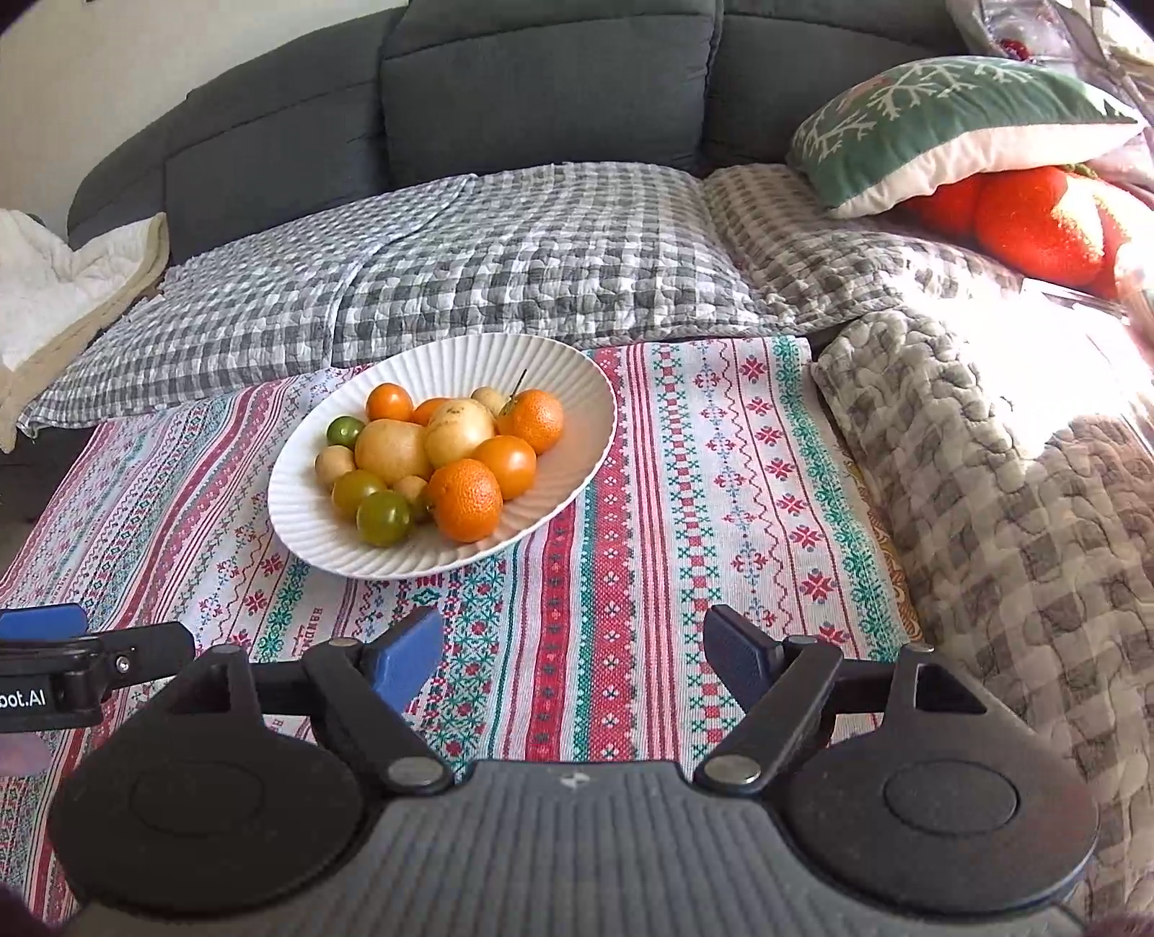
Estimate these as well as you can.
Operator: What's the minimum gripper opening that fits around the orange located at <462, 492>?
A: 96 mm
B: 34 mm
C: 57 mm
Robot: B: 34 mm
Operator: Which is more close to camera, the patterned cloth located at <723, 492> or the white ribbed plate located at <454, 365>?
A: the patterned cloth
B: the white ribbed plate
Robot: A: the patterned cloth
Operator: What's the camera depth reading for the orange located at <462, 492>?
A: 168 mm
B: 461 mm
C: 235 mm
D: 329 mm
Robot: C: 235 mm
